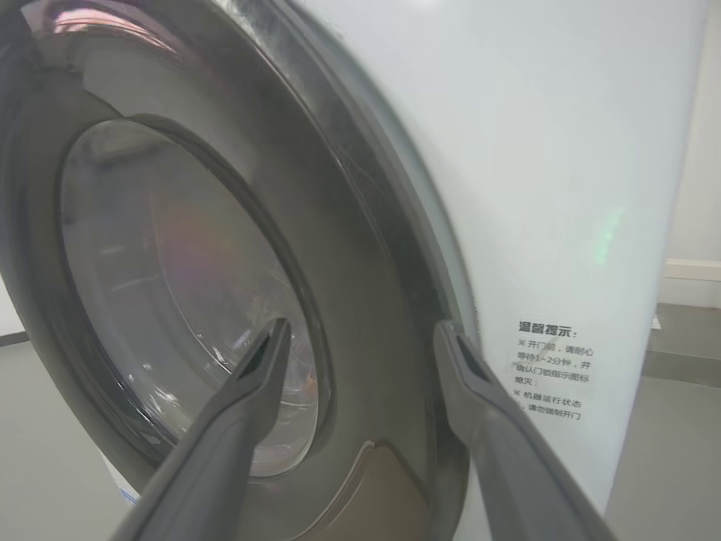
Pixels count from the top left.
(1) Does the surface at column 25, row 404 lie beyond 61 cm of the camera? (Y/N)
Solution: Y.
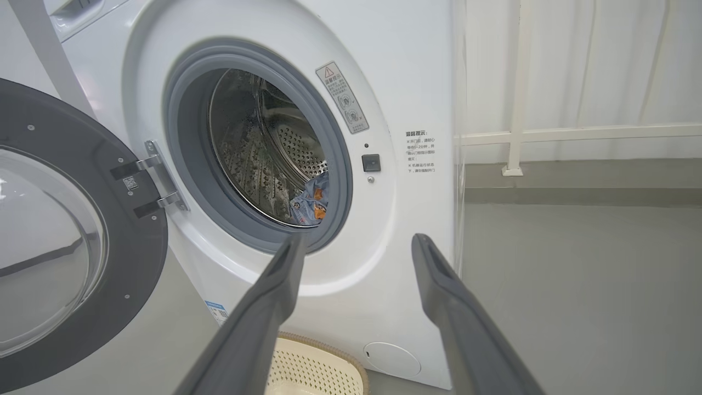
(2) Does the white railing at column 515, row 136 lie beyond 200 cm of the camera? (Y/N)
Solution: N.
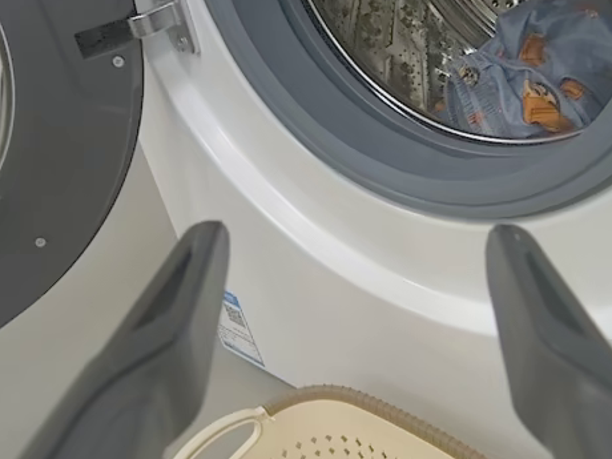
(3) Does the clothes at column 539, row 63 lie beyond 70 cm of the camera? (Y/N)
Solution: N.
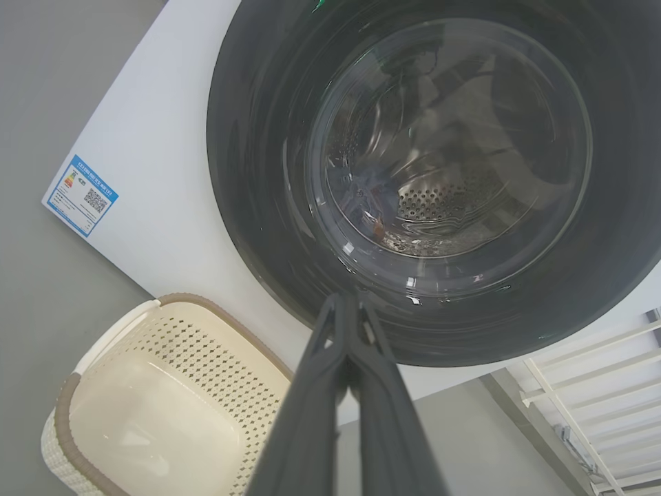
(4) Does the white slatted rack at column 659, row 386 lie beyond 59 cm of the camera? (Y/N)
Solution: Y.
